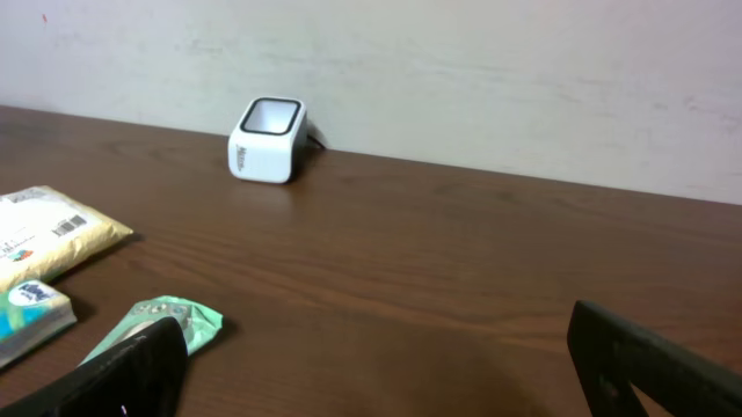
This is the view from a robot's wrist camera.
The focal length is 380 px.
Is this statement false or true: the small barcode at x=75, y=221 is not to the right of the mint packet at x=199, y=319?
true
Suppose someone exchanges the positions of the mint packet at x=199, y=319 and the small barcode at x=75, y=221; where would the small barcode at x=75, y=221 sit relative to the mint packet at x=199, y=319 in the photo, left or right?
right
